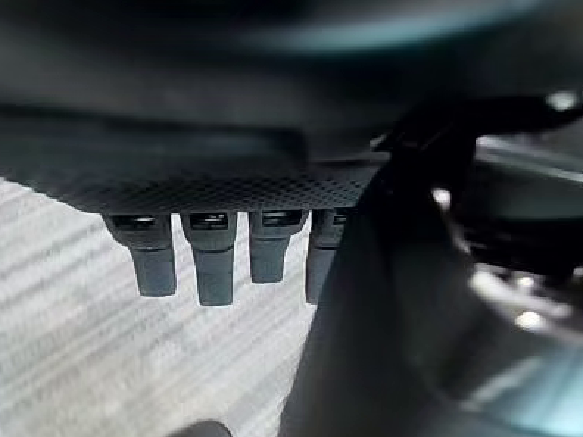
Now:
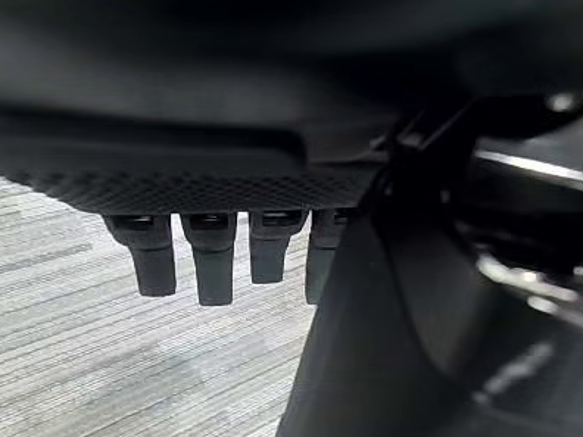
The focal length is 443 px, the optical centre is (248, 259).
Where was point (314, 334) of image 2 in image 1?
on the gripper
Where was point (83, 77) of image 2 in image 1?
on the gripper
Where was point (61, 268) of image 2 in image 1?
hidden
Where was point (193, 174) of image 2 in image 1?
on the gripper
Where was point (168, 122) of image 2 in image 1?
on the gripper
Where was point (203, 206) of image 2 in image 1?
on the gripper
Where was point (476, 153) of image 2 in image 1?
on the gripper
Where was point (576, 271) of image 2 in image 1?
on the gripper
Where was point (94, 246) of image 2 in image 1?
hidden
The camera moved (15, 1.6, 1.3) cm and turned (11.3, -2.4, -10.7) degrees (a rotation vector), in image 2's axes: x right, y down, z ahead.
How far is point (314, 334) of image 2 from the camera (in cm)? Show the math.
Same point in image 1: it moves with the camera, so can't triangulate
Estimated depth ≈ 7.6 cm
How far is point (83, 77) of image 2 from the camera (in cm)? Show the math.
Same point in image 1: it moves with the camera, so can't triangulate
Estimated depth ≈ 4.9 cm
